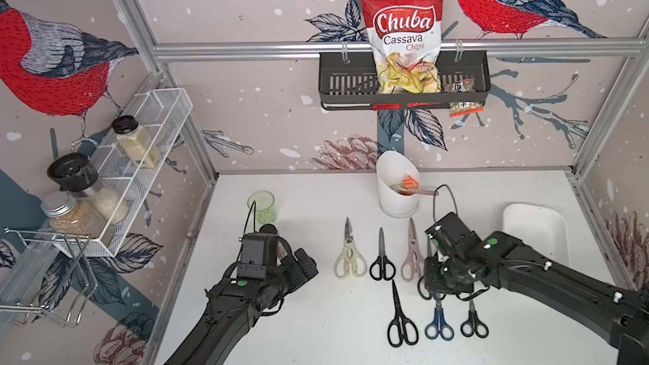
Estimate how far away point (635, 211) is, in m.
1.023
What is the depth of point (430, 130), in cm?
119.8
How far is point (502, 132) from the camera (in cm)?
119.8
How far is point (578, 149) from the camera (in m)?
1.227
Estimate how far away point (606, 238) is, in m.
1.125
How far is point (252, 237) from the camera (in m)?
0.671
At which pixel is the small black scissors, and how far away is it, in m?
(383, 269), 1.002 m
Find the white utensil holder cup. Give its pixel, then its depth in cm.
(399, 181), 112.9 cm
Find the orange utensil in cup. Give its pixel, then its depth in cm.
(409, 185), 109.6 cm
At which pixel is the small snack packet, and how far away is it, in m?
(457, 108), 0.911 m
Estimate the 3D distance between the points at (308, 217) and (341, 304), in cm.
30.2
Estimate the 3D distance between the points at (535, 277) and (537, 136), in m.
0.793
